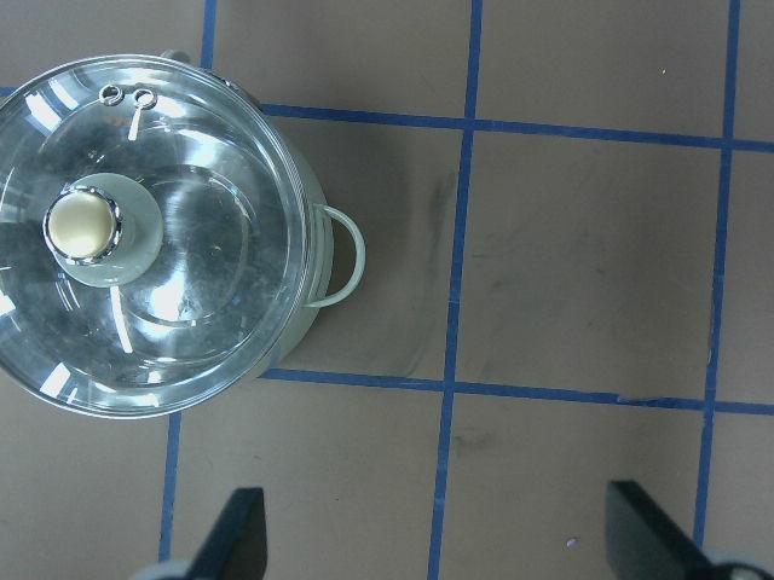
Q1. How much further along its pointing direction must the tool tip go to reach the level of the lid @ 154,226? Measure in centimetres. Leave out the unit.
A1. 18.5

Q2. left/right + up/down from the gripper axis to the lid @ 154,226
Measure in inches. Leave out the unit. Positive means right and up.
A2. (-6.1, 3.2)

